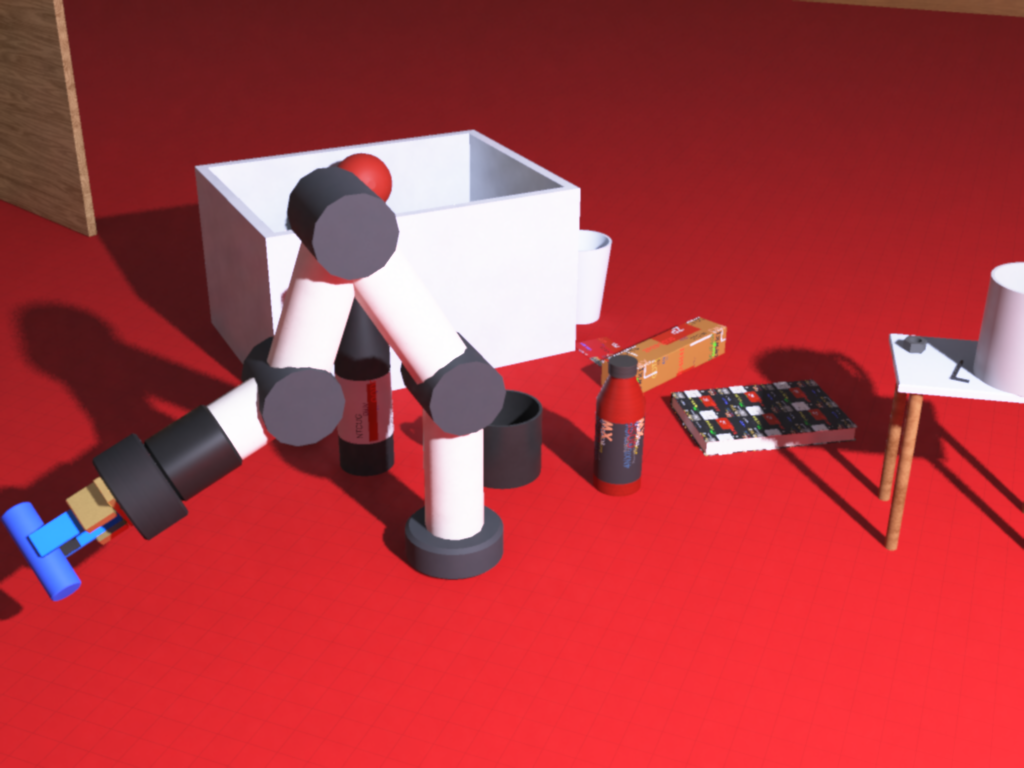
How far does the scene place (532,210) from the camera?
5.031 ft

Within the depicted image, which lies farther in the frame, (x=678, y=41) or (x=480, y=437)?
(x=678, y=41)

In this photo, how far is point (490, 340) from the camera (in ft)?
5.192

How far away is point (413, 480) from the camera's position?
135.4 centimetres

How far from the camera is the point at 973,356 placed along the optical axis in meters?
1.212

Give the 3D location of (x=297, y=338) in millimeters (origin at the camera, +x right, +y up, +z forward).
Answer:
(-180, 38, 1059)

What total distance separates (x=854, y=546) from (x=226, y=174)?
0.917 metres

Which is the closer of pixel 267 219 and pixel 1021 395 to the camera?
pixel 1021 395

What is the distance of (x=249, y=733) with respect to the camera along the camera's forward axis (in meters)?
1.004

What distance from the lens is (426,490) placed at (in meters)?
1.184

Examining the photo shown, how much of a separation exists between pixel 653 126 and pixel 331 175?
1.712 meters

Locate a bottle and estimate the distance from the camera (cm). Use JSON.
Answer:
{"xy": [619, 430], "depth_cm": 129.2}

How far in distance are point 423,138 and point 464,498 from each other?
0.734 metres

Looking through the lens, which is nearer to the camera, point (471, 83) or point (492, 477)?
point (492, 477)

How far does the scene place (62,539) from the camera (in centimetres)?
103.5

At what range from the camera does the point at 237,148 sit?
8.126 ft

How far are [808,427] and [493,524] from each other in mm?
423

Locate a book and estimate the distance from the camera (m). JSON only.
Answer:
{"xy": [761, 417], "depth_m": 1.450}

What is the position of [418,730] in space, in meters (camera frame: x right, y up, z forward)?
(-0.075, -0.277, 1.008)
